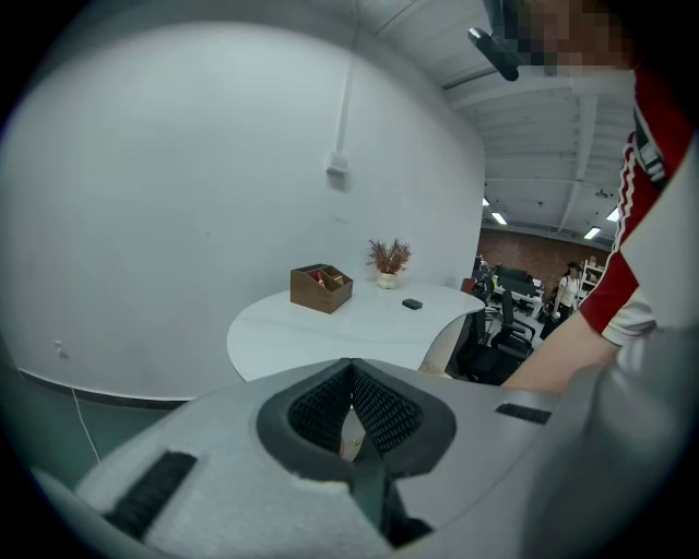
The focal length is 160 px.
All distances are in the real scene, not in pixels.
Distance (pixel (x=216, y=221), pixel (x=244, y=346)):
52 cm
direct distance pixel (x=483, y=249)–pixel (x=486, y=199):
216 cm
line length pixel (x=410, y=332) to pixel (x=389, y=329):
6 cm
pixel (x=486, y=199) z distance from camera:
276 cm
